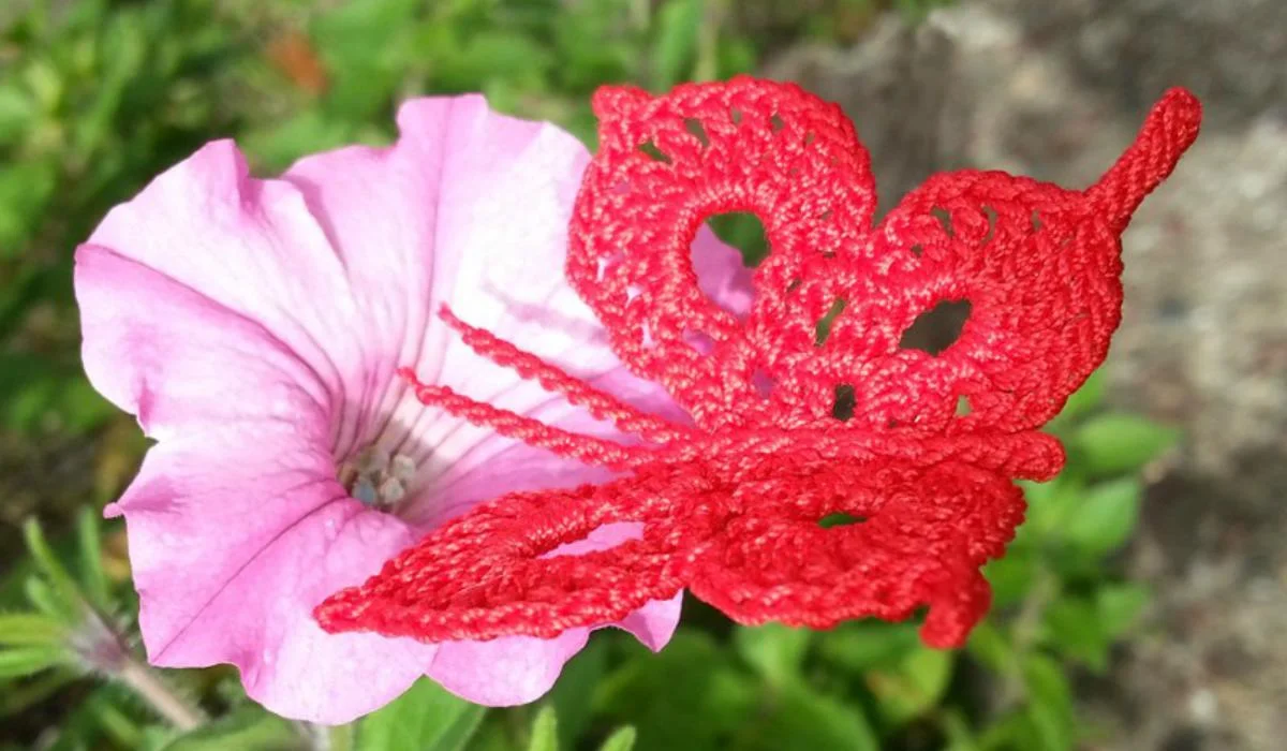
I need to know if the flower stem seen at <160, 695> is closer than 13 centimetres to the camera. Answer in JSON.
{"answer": false}
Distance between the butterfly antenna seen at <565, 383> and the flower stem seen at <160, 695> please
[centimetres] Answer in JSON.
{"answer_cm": 7.0}
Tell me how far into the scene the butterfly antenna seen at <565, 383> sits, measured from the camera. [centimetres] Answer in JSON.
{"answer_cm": 16.9}
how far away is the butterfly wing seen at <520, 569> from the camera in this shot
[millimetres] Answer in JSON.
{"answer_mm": 154}
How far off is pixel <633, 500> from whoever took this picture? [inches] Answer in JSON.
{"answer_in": 6.4}
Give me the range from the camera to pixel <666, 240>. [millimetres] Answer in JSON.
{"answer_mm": 169}
